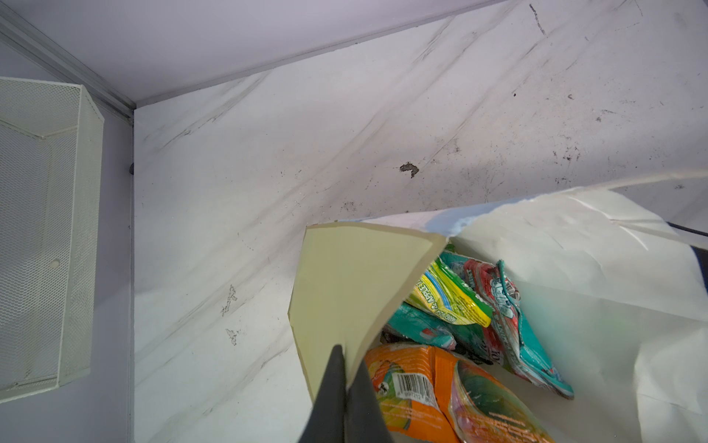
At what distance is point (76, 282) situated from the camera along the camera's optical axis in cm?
26.8

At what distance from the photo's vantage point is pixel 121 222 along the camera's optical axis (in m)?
0.466

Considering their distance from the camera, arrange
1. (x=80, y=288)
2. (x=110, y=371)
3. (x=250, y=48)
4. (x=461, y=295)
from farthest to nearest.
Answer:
(x=250, y=48)
(x=110, y=371)
(x=80, y=288)
(x=461, y=295)

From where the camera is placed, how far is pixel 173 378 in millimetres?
406

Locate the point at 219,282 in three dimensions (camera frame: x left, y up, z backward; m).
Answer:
(0.222, -0.104, -0.432)

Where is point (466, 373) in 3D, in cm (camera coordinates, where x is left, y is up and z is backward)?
(-8.4, -10.2, -17.5)

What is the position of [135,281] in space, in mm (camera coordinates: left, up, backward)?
(384, -108, -451)

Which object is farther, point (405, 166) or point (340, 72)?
point (340, 72)

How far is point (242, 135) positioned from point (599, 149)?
629 millimetres

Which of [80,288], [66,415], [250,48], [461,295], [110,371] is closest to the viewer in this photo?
[461,295]

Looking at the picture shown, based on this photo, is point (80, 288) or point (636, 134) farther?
point (636, 134)

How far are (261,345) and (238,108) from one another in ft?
1.382

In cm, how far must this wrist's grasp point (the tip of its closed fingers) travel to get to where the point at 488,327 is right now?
18.2

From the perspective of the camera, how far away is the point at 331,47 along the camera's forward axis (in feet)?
1.685

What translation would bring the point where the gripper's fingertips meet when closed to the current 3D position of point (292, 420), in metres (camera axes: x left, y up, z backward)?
(0.082, -0.232, -0.278)

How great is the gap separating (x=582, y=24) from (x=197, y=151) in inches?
30.09

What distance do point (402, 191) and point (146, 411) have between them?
53.6 cm

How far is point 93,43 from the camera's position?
0.438 meters

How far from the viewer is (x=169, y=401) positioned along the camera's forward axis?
399mm

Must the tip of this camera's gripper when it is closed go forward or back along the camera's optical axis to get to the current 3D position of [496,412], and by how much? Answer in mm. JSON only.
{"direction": "forward", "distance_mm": 59}

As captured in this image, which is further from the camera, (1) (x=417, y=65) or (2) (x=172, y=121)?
(2) (x=172, y=121)

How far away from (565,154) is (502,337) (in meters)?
0.359

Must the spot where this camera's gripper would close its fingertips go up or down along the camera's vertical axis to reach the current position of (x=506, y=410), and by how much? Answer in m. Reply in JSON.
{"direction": "down", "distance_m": 0.060}

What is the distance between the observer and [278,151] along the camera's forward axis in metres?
0.474

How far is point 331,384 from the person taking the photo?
0.240 ft

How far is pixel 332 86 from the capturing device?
49.2 centimetres

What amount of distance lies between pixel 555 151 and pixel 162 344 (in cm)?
72.7
